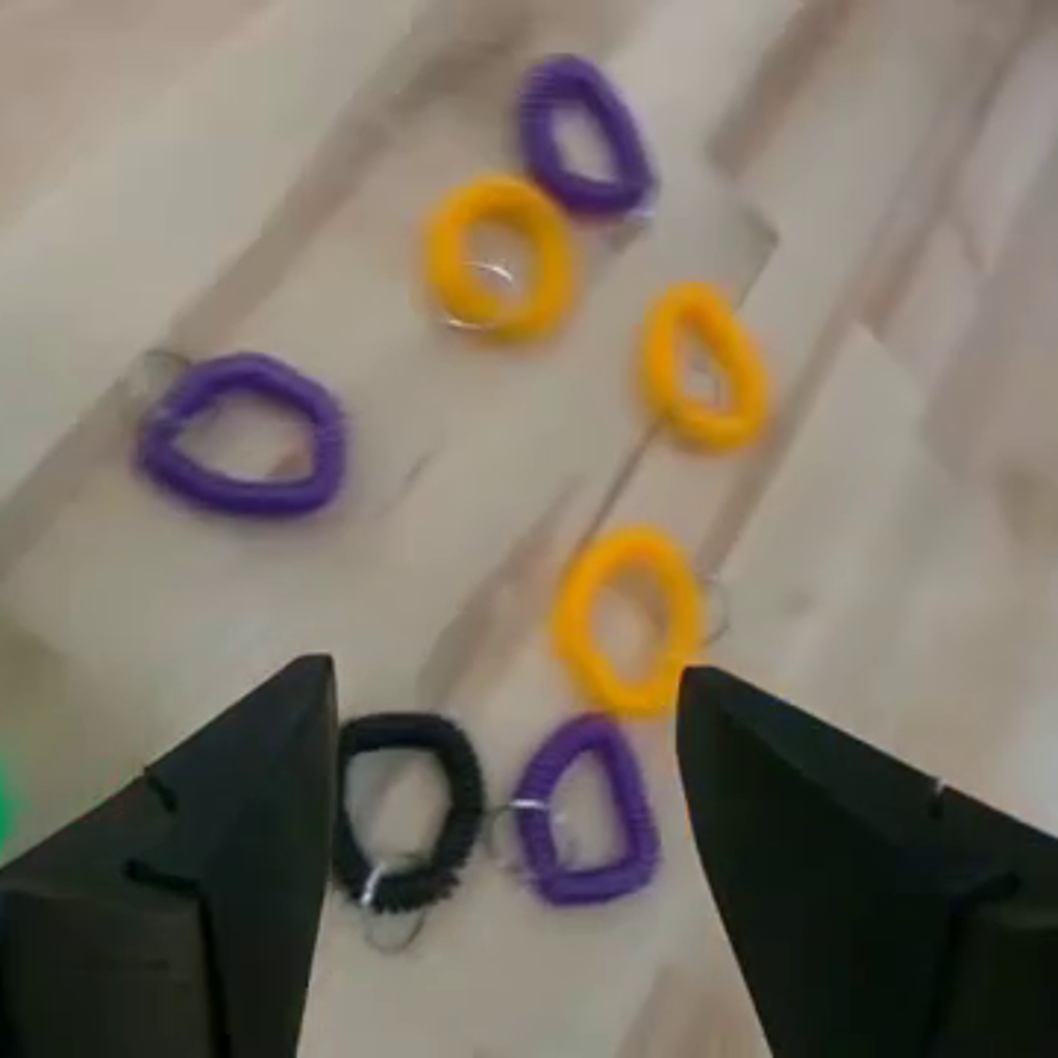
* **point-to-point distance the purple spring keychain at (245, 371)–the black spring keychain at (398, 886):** 140 millimetres
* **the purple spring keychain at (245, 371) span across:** 53 millimetres
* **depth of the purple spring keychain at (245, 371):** 251 millimetres
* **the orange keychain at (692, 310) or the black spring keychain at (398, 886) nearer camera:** the black spring keychain
